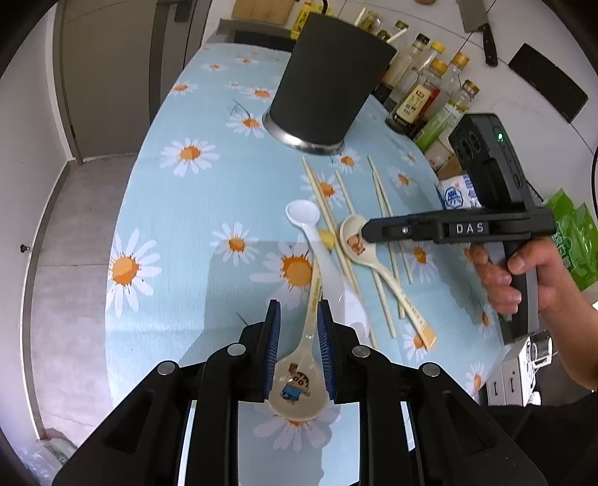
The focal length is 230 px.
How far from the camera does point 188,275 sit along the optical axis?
0.15 m

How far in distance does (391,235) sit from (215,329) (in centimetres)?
15.7

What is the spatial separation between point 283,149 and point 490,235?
0.750 ft

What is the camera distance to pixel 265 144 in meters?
0.25

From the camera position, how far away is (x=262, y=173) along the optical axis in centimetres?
22.1

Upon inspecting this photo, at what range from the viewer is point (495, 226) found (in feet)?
0.40

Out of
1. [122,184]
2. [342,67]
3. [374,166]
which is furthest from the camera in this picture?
[122,184]

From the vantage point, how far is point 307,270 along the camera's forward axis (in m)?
0.19

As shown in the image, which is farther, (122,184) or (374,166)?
(122,184)

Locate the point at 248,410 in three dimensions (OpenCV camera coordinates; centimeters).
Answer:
(-3.4, 10.3, 12.1)

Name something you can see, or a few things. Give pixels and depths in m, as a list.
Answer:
- cartoon spoon (299, 377): 0.139 m
- table (179, 209): 0.172 m
- black utensil holder (328, 80): 0.189 m

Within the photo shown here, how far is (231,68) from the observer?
1.138 ft

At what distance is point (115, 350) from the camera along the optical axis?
0.10 m

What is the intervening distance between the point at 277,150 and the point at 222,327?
0.654ft

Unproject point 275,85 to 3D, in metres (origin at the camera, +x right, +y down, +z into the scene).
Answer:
(-0.048, -0.309, 0.350)

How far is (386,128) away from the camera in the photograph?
40.9cm

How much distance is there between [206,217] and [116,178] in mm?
1451
